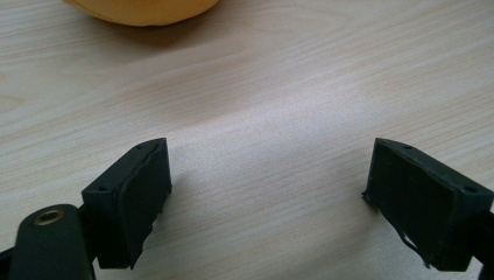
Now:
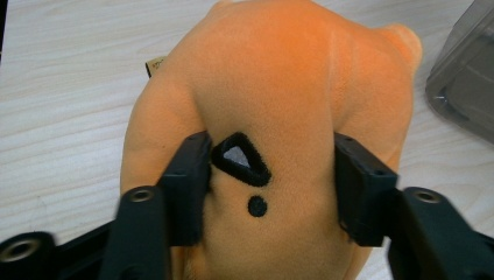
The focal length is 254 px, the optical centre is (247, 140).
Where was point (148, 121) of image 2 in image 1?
out of view
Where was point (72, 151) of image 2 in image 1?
out of view
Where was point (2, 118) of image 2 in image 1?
out of view
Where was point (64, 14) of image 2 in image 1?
out of view
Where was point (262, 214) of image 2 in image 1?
out of view
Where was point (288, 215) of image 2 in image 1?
out of view
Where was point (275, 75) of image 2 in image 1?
out of view
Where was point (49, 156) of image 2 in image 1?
out of view
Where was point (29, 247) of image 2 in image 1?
on the gripper
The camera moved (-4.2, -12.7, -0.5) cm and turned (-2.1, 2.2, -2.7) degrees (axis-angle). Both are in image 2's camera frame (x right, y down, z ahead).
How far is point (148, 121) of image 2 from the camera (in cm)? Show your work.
Match in image 1: out of view, so can't triangulate
Depth: about 9.3 cm
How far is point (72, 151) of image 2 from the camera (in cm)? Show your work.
Match in image 1: out of view, so can't triangulate
Depth: about 16.9 cm
